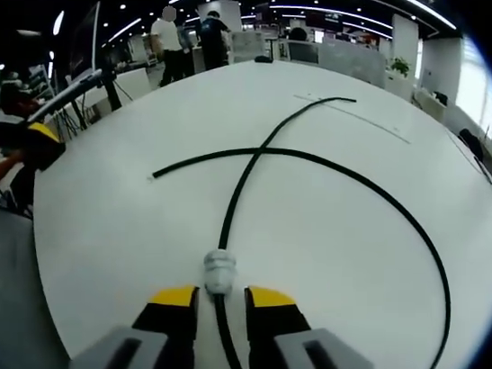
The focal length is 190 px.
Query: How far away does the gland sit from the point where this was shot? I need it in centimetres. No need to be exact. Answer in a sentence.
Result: The camera is 13 cm from the gland.
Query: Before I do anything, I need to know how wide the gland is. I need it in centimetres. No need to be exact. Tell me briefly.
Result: Close to 2 cm.
